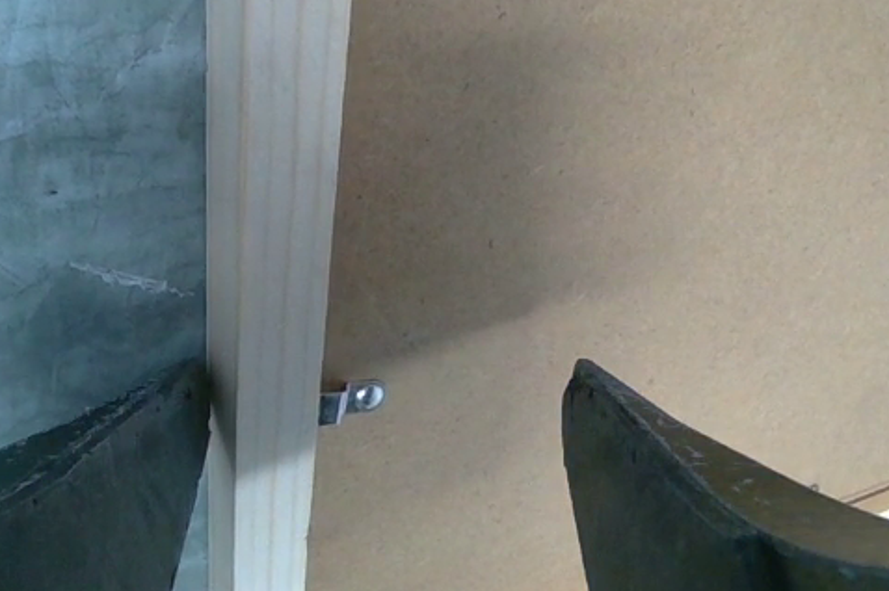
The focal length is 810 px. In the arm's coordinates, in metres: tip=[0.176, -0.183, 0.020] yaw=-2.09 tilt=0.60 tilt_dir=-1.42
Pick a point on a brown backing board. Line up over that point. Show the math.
Brown backing board: pixel (761, 65)
Where the gripper would land: (356, 340)
Error right in the picture ≈ 0.092 m
Error up in the picture ≈ 0.045 m
Picture right, in the arm's axes = (cos(yaw), sin(yaw)) = (cos(-2.09), sin(-2.09)) = (-0.496, -0.868)
Picture up, in the arm's axes = (-sin(yaw), cos(yaw)) = (0.868, -0.496)
Move = error right × picture right + error up × picture up = 0.092 × (-0.496, -0.868) + 0.045 × (0.868, -0.496) = (-0.007, -0.102) m
Target = tip + move = (0.176, -0.183) + (-0.007, -0.102) = (0.169, -0.285) m
Distance to move = √((-0.007)² + (-0.102)²) = 0.102 m
Lined up to begin with (within 0.02 m)? 0.102 ≥ 0.02, so no
